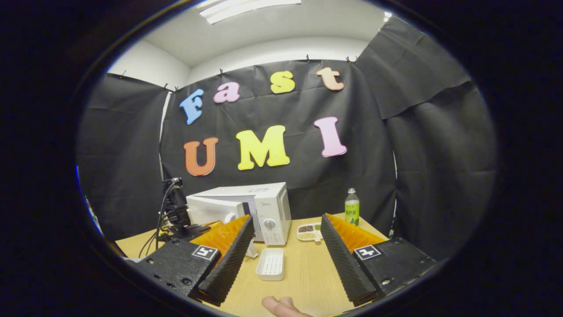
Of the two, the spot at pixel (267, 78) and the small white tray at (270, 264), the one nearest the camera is the small white tray at (270, 264).
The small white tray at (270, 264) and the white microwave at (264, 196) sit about 27 centimeters from each other.
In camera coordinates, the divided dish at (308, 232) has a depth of 55 centimeters.
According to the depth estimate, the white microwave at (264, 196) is 48 centimeters from the camera.
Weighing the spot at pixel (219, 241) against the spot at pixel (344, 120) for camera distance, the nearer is the spot at pixel (219, 241).
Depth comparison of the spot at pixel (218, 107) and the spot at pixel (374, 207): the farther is the spot at pixel (218, 107).
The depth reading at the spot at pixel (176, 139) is 86 centimeters.
